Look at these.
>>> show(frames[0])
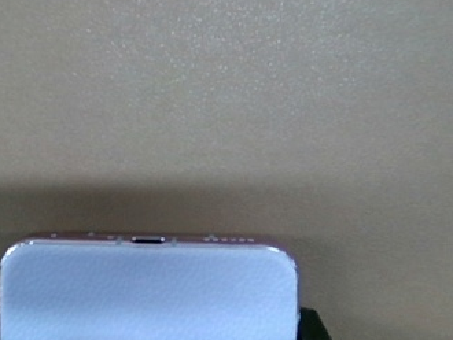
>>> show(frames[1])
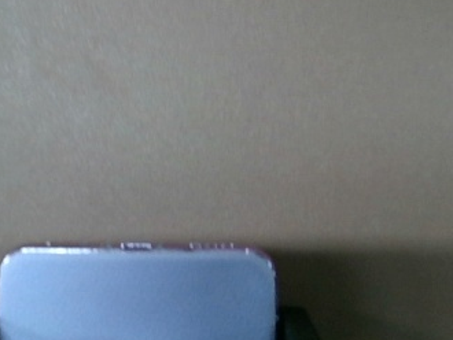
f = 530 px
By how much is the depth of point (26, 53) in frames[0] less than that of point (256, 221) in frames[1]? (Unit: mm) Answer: 25 mm
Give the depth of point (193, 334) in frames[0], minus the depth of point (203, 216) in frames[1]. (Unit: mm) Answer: -32 mm
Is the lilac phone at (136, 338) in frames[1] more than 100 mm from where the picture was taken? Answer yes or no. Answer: yes
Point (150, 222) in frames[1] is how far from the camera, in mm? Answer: approx. 159 mm
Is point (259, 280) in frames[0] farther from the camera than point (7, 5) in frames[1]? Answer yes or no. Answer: no
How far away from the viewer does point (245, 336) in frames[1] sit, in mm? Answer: approx. 141 mm
